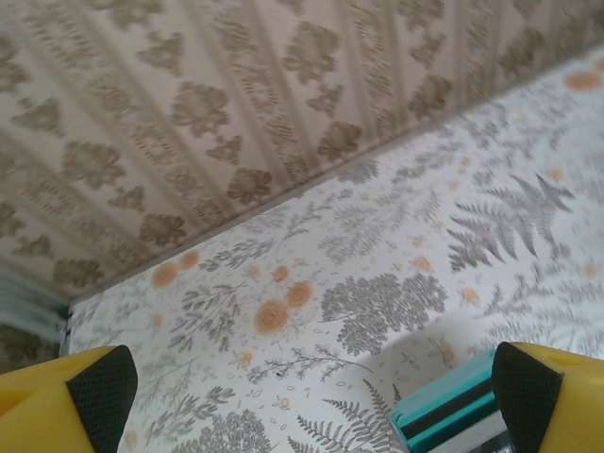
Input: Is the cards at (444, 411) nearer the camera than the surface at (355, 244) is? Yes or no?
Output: yes
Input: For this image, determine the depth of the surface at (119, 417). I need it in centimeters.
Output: 8.8 centimeters, roughly.
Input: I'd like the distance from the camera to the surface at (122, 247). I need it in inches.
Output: I'd say 20.8 inches.
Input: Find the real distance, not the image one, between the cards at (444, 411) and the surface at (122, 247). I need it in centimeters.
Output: Just about 46.2 centimeters.
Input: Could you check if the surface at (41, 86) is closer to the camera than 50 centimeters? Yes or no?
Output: yes
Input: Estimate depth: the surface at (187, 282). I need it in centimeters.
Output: Approximately 49.0 centimeters.
